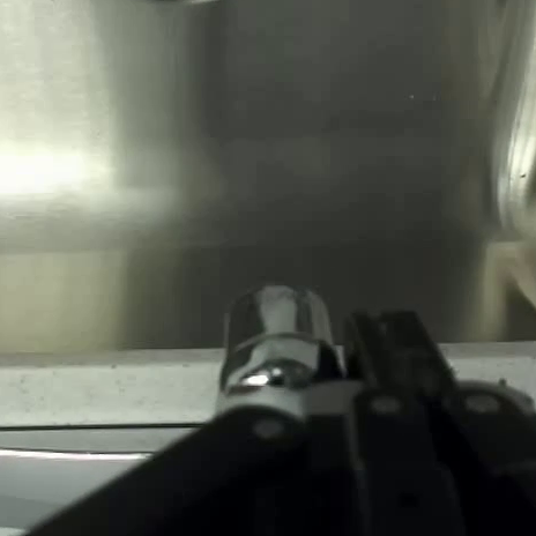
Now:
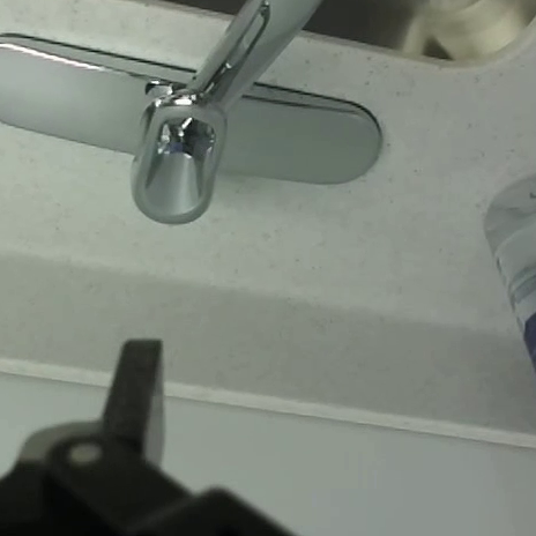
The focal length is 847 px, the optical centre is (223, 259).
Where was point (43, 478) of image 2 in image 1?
on the gripper
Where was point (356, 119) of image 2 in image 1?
hidden
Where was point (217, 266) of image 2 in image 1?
out of view
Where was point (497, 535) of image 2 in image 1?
out of view
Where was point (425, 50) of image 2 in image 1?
[507, 330]
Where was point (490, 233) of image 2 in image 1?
out of view
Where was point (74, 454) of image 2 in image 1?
on the gripper
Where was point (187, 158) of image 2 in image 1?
out of view
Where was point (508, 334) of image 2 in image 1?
out of view
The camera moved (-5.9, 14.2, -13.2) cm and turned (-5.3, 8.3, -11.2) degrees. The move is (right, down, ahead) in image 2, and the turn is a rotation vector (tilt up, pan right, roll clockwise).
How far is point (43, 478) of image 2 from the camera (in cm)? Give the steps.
Match in image 1: it moves with the camera, so can't triangulate
Estimated depth ≈ 11.2 cm
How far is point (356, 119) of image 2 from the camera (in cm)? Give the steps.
Match in image 1: hidden, so can't triangulate
Estimated depth ≈ 52.1 cm
